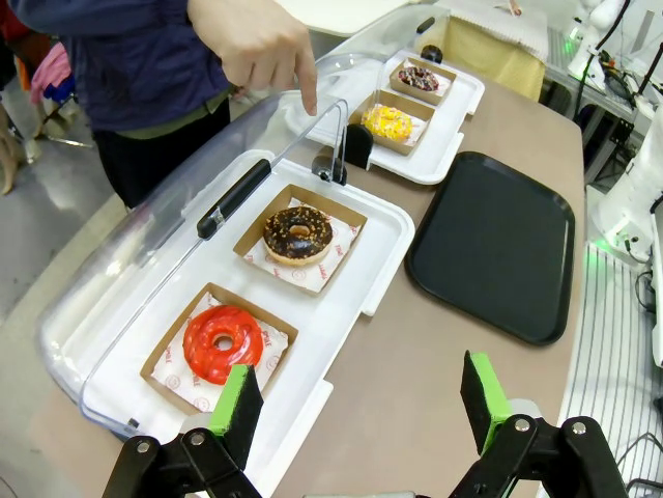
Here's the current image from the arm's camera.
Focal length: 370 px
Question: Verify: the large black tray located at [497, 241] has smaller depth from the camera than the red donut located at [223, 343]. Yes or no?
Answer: no

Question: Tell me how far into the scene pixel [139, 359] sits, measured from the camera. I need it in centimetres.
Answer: approximately 40.5 centimetres

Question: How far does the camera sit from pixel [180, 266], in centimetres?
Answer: approximately 48.5 centimetres

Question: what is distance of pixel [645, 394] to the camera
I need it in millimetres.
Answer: approximately 580 millimetres

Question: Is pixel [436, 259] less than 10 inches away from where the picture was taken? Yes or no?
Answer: no

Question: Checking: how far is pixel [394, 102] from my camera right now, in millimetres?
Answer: approximately 716 millimetres

